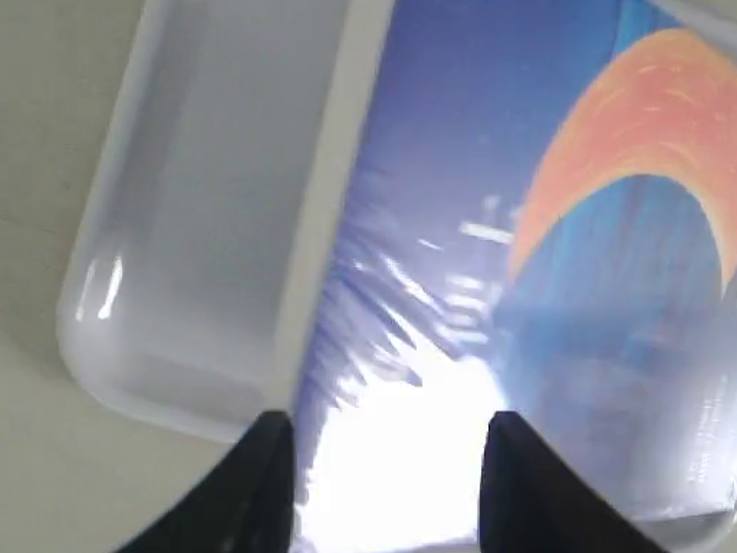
### Along the gripper's forward direction, how far do the fingertips have left to the shallow white plastic tray near [196, 269]?
A: 0.240 m B: 0.066 m C: 0.459 m D: 0.126 m
D

### Tell me whether the shallow white plastic tray near [196, 269] is left or right of the end effector.
A: right B: left
B

